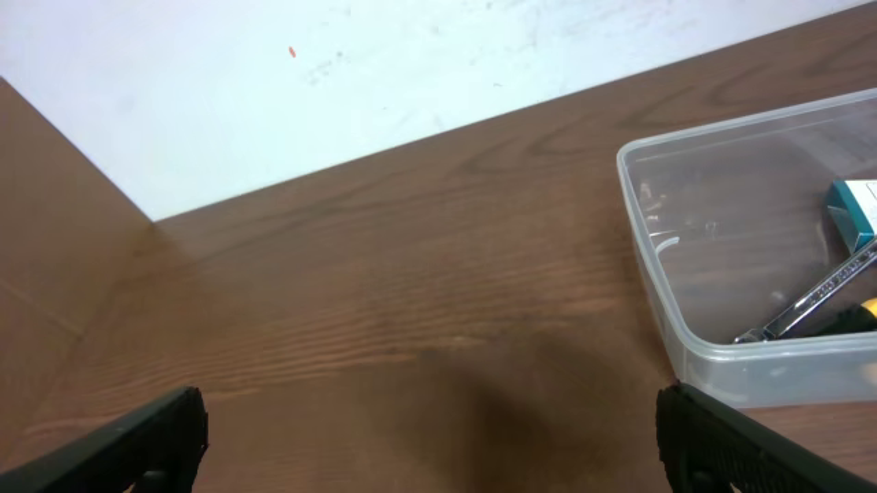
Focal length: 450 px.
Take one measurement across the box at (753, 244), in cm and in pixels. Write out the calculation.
Real span: about 20.2 cm
Endpoints: (746, 118), (762, 405)
Apparent span = sqrt((762 - 746)^2 + (405 - 118)^2) = 287 px
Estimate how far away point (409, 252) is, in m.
0.487
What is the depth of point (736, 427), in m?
0.070
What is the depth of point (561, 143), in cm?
53.5
